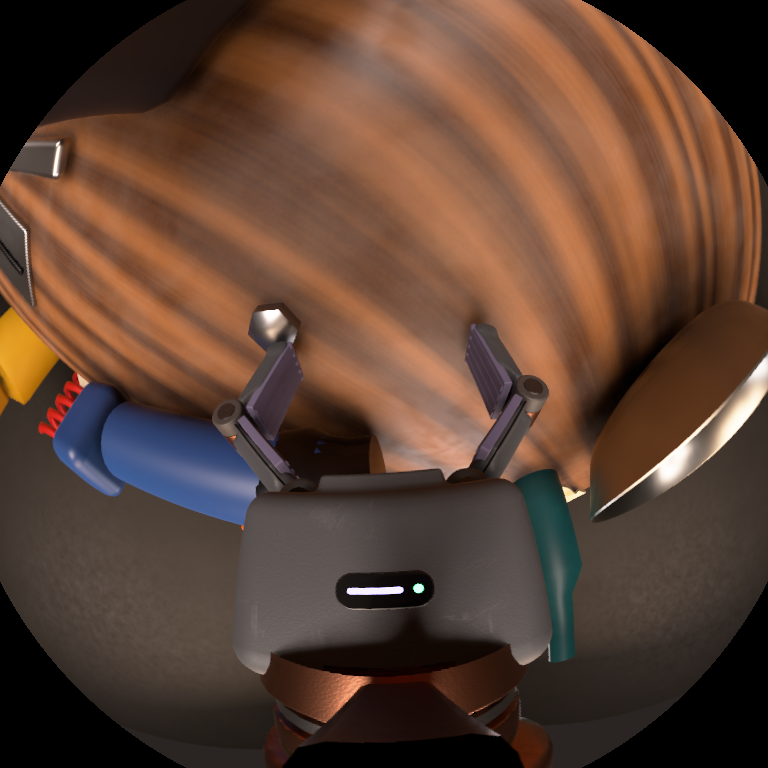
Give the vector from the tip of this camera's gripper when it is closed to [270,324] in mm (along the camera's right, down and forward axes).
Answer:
(-53, -10, -17)

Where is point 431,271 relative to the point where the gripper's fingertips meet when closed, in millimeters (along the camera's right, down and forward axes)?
(25, -33, -23)

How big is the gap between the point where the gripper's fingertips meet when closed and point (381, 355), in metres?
0.014

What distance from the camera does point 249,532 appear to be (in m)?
0.048

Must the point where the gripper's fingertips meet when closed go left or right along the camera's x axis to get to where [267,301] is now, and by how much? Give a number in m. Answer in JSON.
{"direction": "left", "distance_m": 0.057}

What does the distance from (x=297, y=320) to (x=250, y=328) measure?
0.026 metres

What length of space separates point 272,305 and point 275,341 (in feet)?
0.062

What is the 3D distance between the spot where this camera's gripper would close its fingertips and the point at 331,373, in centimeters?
3.9

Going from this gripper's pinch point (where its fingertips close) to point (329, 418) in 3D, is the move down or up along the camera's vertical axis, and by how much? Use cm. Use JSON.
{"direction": "down", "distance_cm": 4.5}

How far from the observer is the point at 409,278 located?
0.377 ft

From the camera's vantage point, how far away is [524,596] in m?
0.034

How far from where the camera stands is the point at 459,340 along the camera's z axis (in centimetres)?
14.0

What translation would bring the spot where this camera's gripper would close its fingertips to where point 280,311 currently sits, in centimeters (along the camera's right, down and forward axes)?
(-4.8, -1.7, -1.7)

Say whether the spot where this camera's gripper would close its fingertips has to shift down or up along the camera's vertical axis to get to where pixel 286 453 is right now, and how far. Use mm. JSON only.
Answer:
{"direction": "down", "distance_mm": 64}

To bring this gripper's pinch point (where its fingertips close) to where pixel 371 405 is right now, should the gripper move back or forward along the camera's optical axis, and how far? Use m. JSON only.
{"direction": "forward", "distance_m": 0.044}

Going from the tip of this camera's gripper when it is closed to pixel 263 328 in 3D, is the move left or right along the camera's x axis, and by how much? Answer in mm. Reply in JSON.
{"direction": "left", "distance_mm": 57}

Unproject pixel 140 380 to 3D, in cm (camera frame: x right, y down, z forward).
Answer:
(-22.0, -0.3, 16.2)

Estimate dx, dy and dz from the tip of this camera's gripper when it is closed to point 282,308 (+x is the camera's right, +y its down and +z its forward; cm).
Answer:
(-4.8, -1.9, -1.4)

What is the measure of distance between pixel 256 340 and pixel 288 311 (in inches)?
0.90

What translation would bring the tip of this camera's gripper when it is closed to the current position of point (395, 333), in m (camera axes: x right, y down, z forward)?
(0.009, -0.008, 0.002)
